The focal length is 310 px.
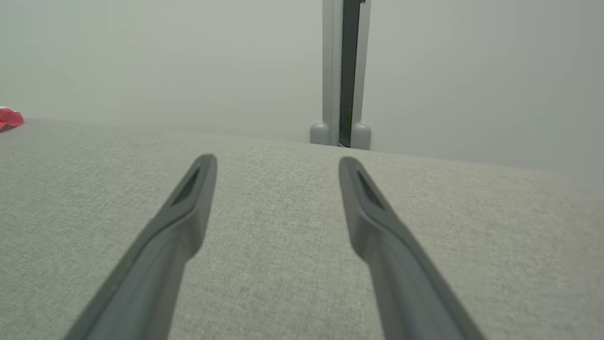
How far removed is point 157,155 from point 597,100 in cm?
66.7

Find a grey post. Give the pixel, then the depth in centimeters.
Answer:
[332,37], 55.8 centimeters

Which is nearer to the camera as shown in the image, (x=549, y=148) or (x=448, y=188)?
(x=448, y=188)

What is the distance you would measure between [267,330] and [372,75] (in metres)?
0.528

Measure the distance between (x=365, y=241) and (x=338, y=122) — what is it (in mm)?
581

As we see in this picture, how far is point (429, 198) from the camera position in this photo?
0.234 metres

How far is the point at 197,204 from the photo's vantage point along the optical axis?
0.263 ft

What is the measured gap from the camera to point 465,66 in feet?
1.754

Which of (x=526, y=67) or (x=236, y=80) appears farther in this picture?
(x=236, y=80)

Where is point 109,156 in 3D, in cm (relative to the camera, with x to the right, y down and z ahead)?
(-19.8, -1.4, 30.1)

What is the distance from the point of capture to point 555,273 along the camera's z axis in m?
0.171

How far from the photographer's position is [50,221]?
8.20 inches

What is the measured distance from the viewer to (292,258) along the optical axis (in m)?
0.180

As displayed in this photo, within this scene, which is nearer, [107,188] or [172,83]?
[107,188]

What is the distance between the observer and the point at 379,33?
0.543 metres

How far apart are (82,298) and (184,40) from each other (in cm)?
58.1

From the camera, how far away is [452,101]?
568 millimetres

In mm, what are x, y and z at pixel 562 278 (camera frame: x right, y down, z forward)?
(141, 59, 168)
